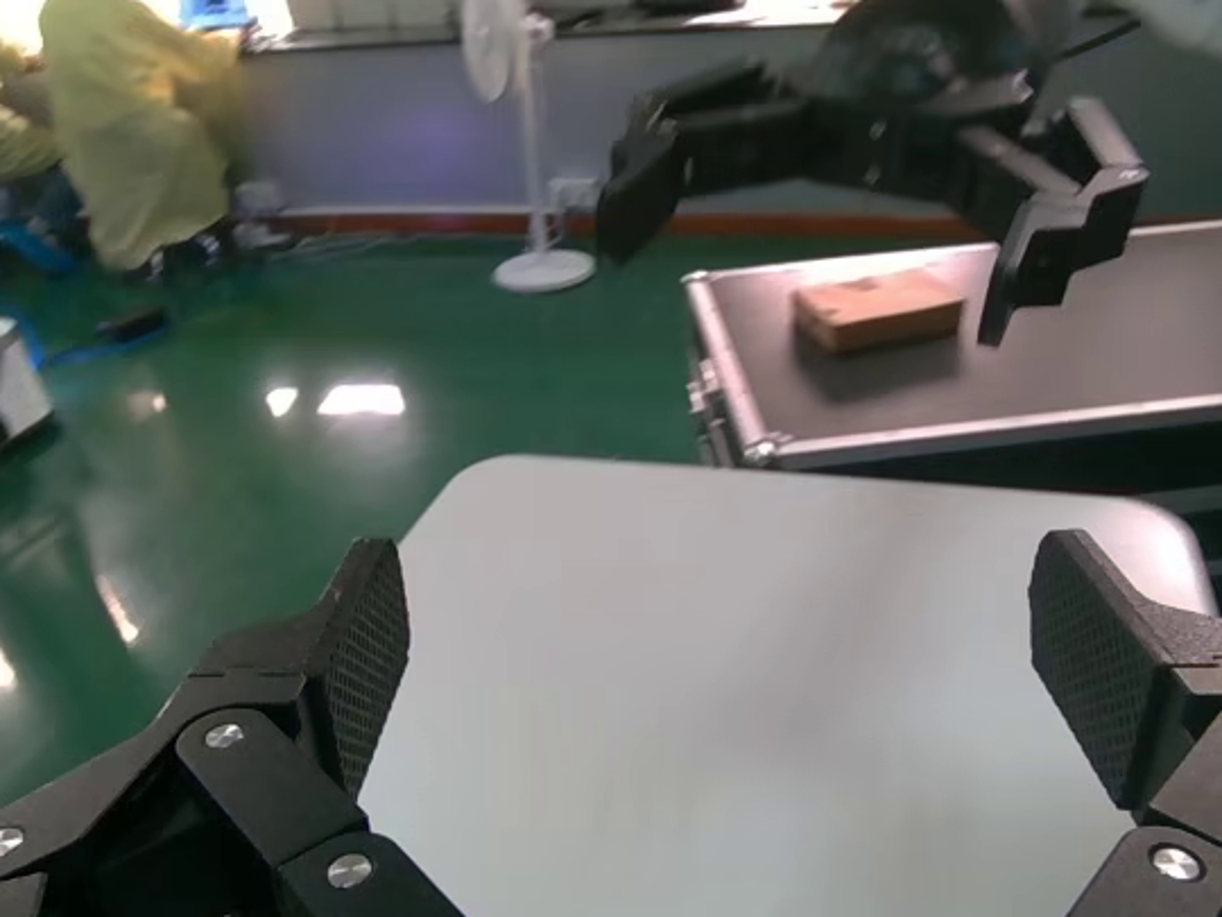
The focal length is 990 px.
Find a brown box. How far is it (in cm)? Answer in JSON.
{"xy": [854, 315], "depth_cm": 152.1}
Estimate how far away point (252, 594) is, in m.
1.899
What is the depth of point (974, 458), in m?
1.344
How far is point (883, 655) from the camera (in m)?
0.651
